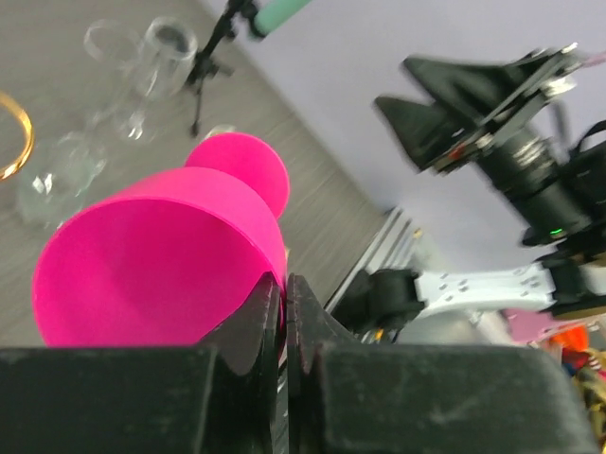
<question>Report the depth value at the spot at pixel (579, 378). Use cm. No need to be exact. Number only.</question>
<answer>119</answer>
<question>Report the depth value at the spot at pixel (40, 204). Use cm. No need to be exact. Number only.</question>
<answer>49</answer>
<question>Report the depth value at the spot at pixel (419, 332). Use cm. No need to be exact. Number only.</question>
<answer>80</answer>
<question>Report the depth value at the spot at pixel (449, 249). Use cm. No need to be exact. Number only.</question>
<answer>90</answer>
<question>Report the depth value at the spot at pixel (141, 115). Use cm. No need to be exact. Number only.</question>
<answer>63</answer>
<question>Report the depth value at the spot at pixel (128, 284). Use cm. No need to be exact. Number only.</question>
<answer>17</answer>
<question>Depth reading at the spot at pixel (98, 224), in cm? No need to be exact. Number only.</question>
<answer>16</answer>
